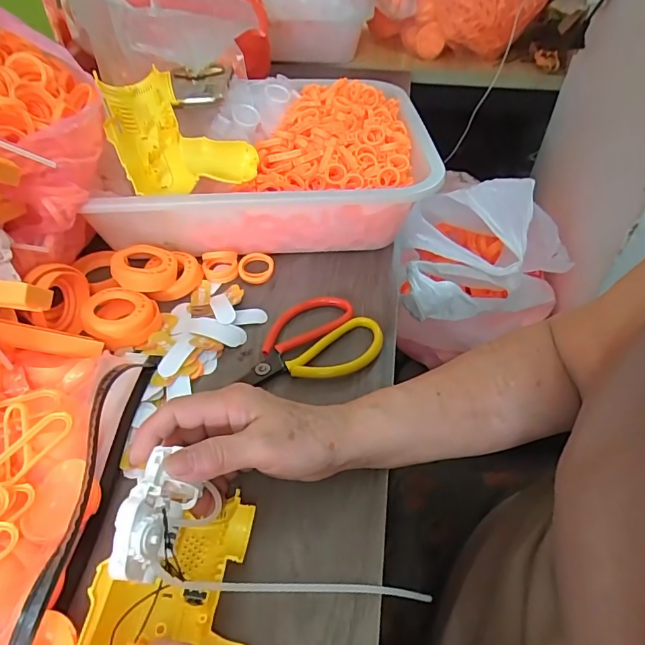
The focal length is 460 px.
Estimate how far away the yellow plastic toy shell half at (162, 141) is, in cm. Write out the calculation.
Opposite edges: (109, 143), (249, 144)
Physical span: about 13.7 cm
Span in the image = sqrt((249 - 109)^2 + (144 - 143)^2) = 140 px
Depth = focal length * physical span / span in the image = 460 * 13.7 / 140 = 45.0 cm
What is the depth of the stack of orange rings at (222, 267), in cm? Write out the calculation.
Opposite edges: (202, 267), (238, 267)
Physical span: about 3.6 cm
Span in the image = 238 - 202 = 36 px
Depth = focal length * physical span / span in the image = 460 * 3.6 / 36 = 46.0 cm
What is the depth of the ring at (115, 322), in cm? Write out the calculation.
Opposite edges: (80, 319), (161, 319)
Physical span: about 7.0 cm
Span in the image = 161 - 80 = 81 px
Depth = focal length * physical span / span in the image = 460 * 7.0 / 81 = 39.8 cm
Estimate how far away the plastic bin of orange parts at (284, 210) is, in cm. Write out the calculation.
Opposite edges: (92, 198), (426, 196)
Physical span: about 37.5 cm
Span in the image = sqrt((426 - 92)^2 + (198 - 196)^2) = 334 px
Depth = focal length * physical span / span in the image = 460 * 37.5 / 334 = 51.6 cm
